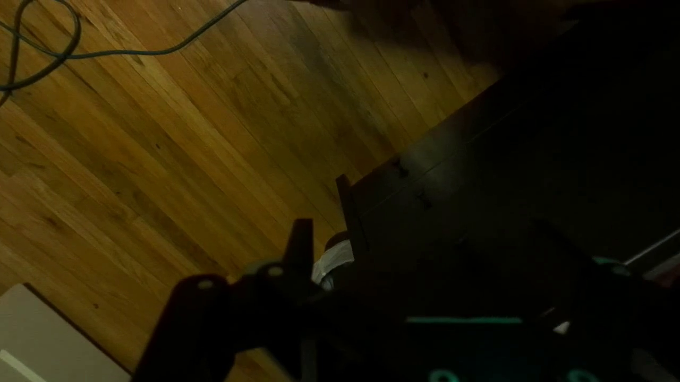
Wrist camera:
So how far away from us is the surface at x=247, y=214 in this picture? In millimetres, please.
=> Roughly 1261 millimetres
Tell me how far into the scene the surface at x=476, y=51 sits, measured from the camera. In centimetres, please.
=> Roughly 114.3 centimetres
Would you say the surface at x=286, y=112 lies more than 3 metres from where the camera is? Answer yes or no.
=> No
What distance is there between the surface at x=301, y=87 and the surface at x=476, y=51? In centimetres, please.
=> Roughly 52.4 centimetres
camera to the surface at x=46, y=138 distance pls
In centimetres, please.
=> Roughly 110.7 centimetres
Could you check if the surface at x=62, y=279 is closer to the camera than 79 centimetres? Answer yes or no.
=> No
